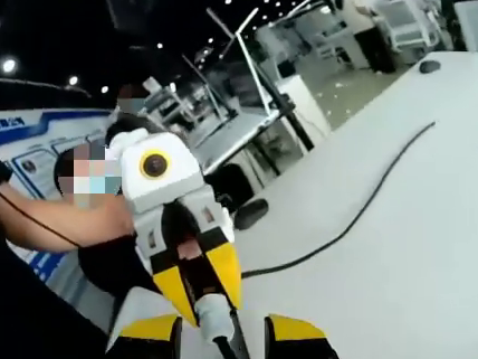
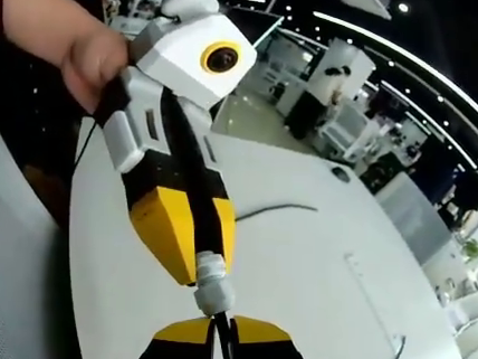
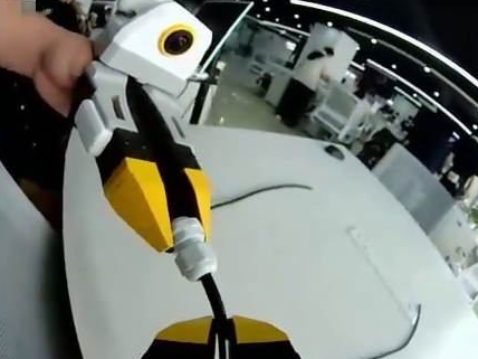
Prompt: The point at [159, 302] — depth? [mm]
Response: Looks like 248 millimeters.

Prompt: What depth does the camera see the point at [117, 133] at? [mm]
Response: Looks like 108 millimeters.

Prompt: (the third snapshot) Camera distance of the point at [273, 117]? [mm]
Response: 3581 millimeters, roughly.

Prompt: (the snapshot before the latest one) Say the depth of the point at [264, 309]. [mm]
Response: Approximately 326 millimeters.

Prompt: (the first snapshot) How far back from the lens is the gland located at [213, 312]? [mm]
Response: It's roughly 131 millimeters from the lens.

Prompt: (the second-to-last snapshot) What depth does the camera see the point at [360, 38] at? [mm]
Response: Maybe 3795 millimeters.

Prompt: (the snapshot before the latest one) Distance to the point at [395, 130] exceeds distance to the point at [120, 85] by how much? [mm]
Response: Looks like 3376 millimeters.

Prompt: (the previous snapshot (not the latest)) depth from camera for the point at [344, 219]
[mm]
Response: Around 690 millimeters.

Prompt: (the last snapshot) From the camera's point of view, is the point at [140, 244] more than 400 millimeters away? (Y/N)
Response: N.

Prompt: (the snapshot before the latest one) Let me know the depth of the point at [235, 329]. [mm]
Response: Close to 85 millimeters.

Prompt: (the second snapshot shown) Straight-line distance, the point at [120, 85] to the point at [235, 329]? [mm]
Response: The distance is about 137 millimeters.

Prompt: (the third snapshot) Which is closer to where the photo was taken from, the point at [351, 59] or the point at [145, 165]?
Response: Closer: the point at [145, 165]

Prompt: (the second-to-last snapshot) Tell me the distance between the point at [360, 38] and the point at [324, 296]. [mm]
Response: approx 5226 millimeters

